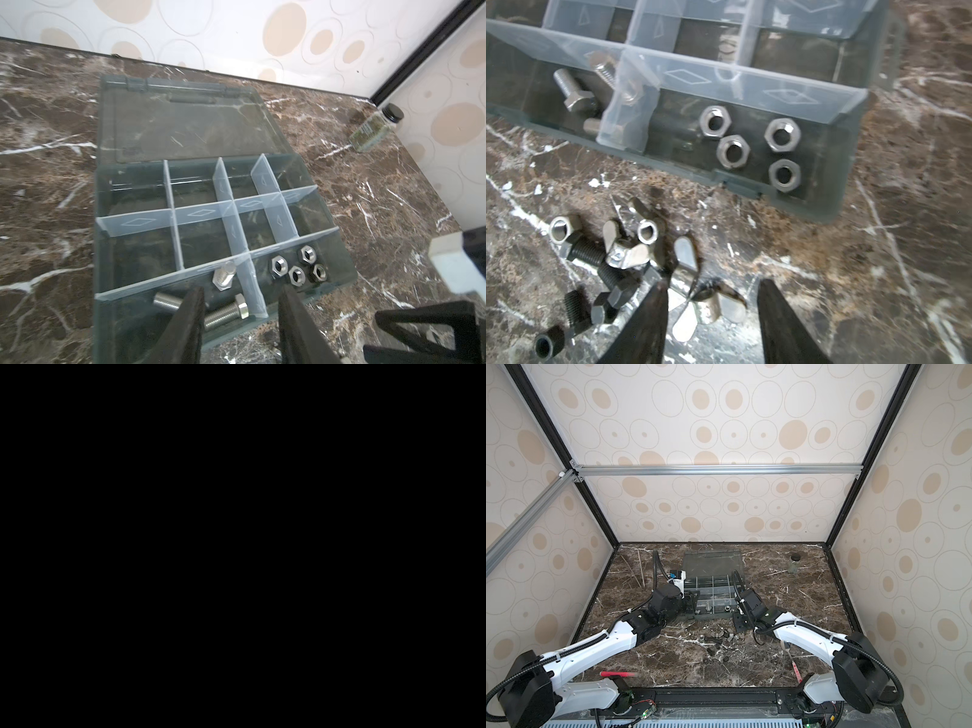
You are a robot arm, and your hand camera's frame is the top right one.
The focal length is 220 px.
(1) Sideways move to line up with the hex nut at (561, 228), please.
Solution: Left: 137mm.
(2) Is the hex nut at (561, 228) still farther away than 200mm along the line the tool tip is pointing? True or false?
Solution: False.
